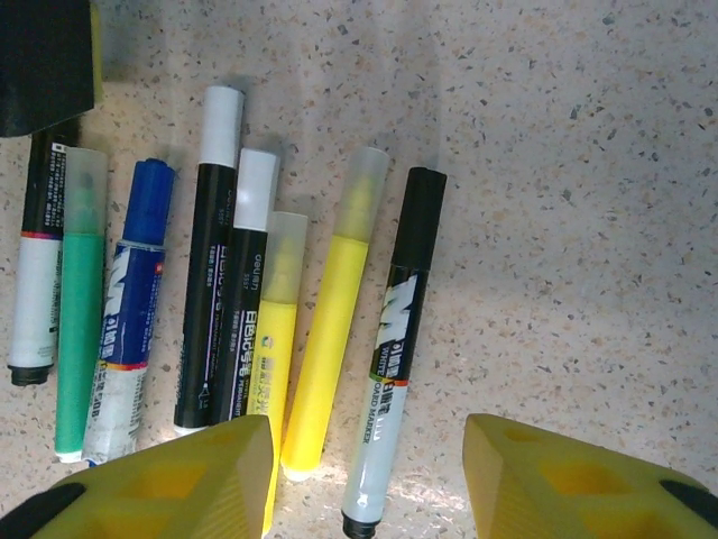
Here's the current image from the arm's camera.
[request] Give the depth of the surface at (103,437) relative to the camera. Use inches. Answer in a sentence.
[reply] In camera coordinates, the surface at (103,437) has a depth of 6.9 in.
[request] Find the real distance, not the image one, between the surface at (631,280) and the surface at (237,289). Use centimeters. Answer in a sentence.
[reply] The surface at (631,280) and the surface at (237,289) sit about 15.3 cm from each other.
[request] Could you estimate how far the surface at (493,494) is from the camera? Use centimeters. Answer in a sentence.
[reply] The z-distance from the camera to the surface at (493,494) is 7.4 cm.
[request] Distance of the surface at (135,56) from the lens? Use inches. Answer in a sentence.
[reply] Looking through the camera, the surface at (135,56) is about 7.5 in away.
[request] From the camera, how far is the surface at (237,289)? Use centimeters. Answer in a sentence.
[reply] The surface at (237,289) has a depth from the camera of 17.3 cm.
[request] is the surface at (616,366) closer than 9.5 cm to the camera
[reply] no
